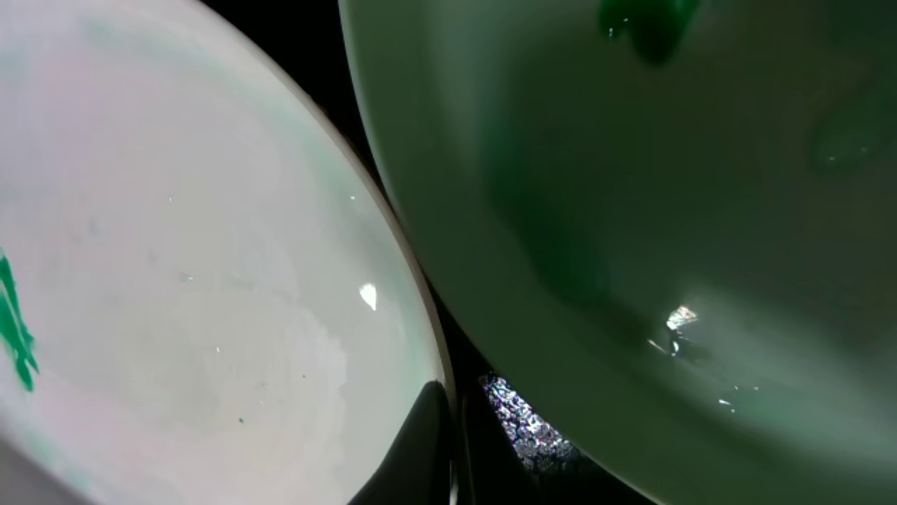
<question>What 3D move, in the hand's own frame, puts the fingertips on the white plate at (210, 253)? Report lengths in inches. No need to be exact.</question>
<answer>It's 2 in to the left, 1 in up and 1 in forward.</answer>
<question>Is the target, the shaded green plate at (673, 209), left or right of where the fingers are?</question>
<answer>right</answer>
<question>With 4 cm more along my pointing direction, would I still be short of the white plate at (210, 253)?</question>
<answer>Nope.</answer>
